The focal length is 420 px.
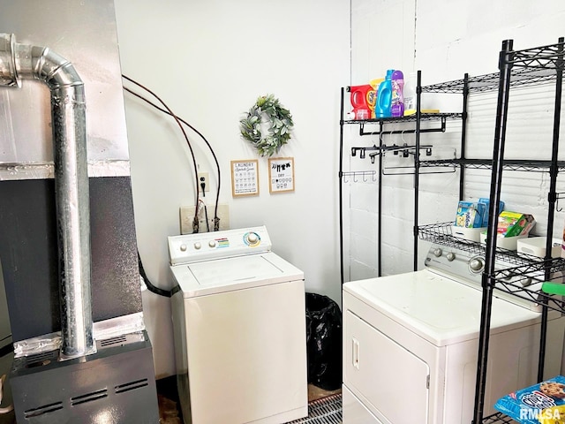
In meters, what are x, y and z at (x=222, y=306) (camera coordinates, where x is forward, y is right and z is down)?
(1.95, -0.28, 0.43)

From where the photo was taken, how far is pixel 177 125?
7.96 feet

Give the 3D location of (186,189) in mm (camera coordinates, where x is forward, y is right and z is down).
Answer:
(2492, -564, -133)

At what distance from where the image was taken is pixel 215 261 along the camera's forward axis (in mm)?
2363

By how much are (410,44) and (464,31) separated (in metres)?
0.36

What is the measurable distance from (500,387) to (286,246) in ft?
5.16

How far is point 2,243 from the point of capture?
135cm

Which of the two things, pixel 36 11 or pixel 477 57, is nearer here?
pixel 36 11

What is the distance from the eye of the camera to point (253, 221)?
2689mm

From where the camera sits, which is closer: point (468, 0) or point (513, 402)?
point (513, 402)

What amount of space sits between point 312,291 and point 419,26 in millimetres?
1739

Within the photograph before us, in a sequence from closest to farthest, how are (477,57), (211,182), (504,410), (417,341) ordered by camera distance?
1. (504,410)
2. (417,341)
3. (477,57)
4. (211,182)

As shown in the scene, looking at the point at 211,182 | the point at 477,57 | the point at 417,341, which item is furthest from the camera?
the point at 211,182

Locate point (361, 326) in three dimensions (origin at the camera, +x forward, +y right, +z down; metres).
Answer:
(1.69, 0.32, 0.46)

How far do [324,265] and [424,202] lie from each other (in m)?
0.92

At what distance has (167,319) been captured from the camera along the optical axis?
2.54m

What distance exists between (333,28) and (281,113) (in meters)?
0.67

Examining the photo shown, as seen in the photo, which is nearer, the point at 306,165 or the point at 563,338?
the point at 563,338

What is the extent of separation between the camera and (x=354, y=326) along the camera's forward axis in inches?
68.6

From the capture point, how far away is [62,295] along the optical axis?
137cm

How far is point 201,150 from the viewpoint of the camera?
98.6 inches

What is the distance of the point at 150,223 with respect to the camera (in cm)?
243

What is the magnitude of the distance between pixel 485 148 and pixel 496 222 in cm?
83
